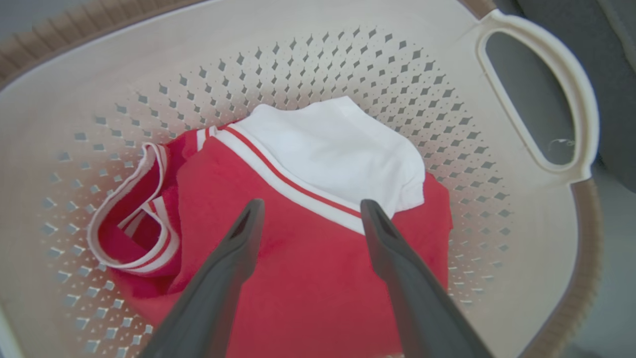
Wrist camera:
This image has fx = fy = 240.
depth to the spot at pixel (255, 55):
0.151 meters
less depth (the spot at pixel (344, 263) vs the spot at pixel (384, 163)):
the spot at pixel (344, 263)
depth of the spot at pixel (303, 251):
0.145 meters
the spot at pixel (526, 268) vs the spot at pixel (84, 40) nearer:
the spot at pixel (84, 40)
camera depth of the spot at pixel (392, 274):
0.072 meters
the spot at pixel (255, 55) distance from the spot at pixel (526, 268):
0.216 meters
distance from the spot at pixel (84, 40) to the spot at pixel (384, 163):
0.167 meters
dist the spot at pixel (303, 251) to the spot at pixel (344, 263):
0.025 meters
